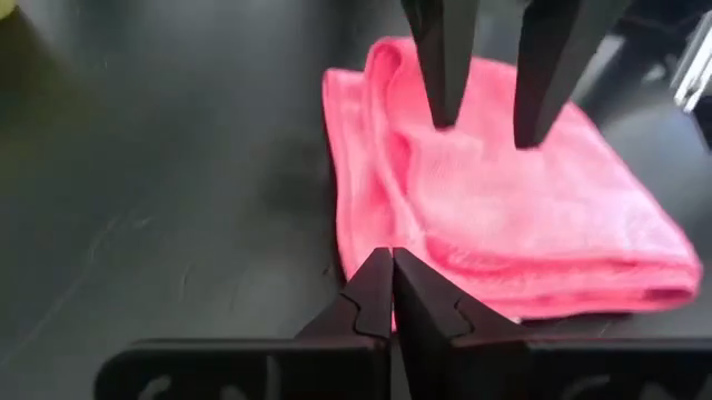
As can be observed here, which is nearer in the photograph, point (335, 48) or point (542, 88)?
point (542, 88)

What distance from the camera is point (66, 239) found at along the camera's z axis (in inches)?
4.85

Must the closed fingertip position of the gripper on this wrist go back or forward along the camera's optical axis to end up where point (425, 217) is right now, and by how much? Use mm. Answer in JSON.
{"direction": "forward", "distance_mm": 35}

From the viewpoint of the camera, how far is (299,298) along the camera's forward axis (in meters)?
0.130

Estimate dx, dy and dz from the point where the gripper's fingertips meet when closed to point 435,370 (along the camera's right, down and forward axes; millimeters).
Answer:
(4, 12, -44)

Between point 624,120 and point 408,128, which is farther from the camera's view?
point 624,120

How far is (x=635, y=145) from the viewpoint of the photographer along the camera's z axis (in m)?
0.246

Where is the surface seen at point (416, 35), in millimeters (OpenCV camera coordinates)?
(20, -58, 122)

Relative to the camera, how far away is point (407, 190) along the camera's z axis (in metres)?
0.152

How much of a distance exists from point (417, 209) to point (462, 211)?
0.066 ft

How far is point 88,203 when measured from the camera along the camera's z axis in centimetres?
13.2

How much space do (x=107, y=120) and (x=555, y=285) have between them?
0.658ft

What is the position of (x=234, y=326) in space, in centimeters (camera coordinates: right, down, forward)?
(-4.2, 4.1, 12.0)

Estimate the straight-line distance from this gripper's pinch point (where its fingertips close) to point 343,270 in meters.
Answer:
0.036

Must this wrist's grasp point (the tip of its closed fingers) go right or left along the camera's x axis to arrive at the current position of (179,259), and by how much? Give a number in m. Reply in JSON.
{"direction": "left", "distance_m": 0.074}

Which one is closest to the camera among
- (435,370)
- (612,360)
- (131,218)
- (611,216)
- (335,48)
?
(612,360)

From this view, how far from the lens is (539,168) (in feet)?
0.588

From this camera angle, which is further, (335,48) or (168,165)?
(335,48)

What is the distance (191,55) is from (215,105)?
4.2 cm

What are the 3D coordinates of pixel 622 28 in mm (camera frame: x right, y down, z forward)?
(276, -184, 373)

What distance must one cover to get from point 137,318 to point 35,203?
60 millimetres

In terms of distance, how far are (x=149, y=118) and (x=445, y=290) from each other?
154mm

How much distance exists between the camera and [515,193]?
16.5 centimetres

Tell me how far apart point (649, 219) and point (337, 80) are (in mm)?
162

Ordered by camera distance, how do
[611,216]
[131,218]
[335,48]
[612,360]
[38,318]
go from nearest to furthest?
[612,360] < [38,318] < [131,218] < [611,216] < [335,48]

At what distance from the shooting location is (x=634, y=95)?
29.1 centimetres

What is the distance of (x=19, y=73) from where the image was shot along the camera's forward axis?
16.0cm
